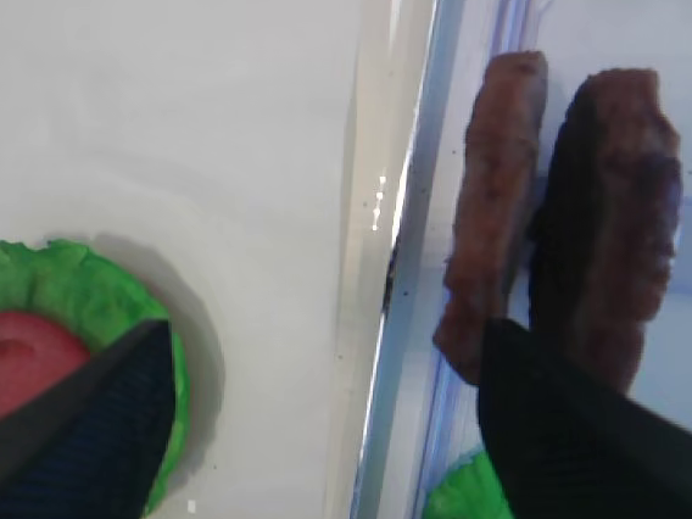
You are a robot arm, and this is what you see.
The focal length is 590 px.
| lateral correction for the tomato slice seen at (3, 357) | left |
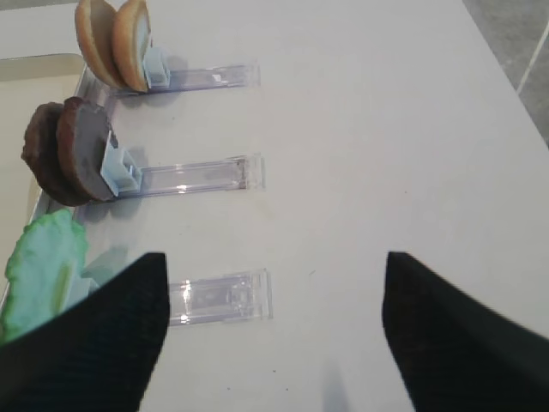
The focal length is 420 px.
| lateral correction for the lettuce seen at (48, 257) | left |
